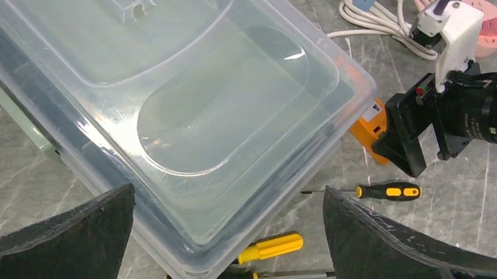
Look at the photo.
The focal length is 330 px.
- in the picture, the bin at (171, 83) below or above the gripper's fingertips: above
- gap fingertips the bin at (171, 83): 9.4 cm
